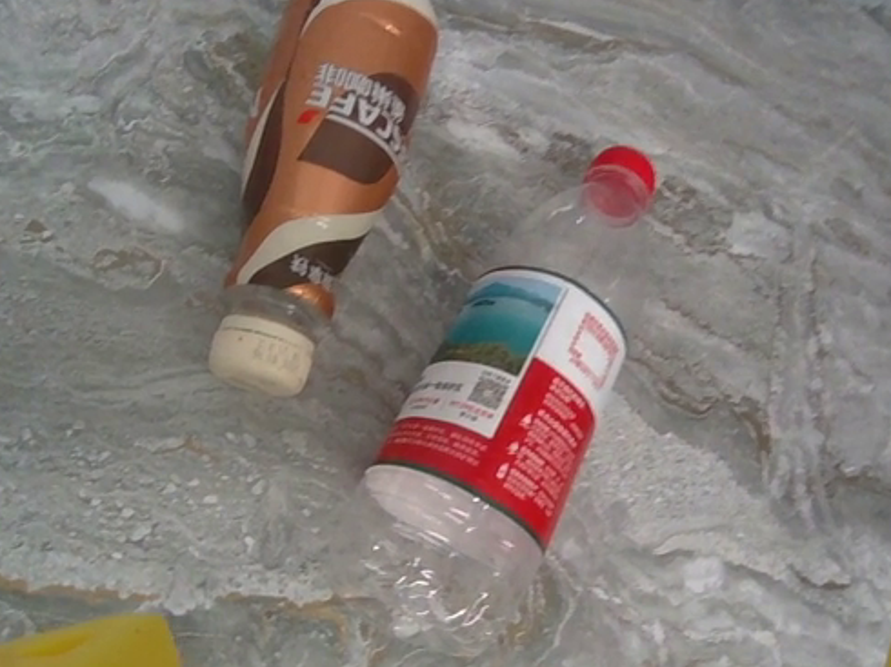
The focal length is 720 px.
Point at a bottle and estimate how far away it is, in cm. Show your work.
Pixel: (342, 88)
Endpoints: (246, 153), (388, 197)
Size in the image = √((388 - 246)² + (197 - 153)²) = 149 px
True size ≈ 5.0 cm
Distance = focal length × true size / size in the image = 720 × 5.0 / 149 = 24.2 cm
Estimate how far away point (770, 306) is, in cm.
40.0
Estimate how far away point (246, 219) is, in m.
0.24
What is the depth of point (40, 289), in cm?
23.4
